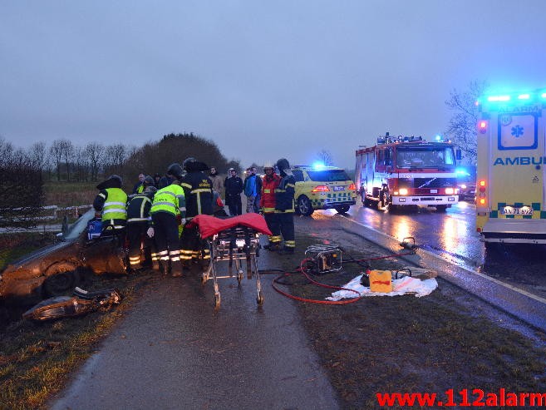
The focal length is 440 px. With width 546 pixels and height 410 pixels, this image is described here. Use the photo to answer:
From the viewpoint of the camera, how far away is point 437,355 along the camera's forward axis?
4028 millimetres

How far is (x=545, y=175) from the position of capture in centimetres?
799

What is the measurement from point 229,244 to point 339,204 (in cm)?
1161

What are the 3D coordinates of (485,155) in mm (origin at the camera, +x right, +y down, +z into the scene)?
(4049, -948, 8401)

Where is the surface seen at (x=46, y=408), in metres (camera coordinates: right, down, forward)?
(-1.65, 1.49, 3.27)

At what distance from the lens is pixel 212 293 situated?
6361 millimetres

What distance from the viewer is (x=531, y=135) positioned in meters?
8.09

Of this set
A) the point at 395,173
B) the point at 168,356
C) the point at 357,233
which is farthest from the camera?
the point at 395,173

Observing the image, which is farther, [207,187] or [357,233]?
[357,233]

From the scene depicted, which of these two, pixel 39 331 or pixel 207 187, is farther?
pixel 207 187

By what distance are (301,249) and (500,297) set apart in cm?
456

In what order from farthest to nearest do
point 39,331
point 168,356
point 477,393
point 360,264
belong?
point 360,264 → point 39,331 → point 168,356 → point 477,393

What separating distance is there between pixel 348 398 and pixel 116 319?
10.2 feet

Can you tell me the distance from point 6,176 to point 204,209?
589cm

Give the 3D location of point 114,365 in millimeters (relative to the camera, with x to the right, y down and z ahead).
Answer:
(-1425, 1442, 4018)

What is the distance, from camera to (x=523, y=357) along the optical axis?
393 centimetres

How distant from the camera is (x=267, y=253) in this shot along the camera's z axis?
954cm

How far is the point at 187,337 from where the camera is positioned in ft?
15.4

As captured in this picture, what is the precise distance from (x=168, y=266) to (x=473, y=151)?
35682mm

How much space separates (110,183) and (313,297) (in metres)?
4.22

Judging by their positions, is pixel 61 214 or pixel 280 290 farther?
pixel 61 214

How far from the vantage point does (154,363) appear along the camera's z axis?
13.3 ft

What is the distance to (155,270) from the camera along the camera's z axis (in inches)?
319
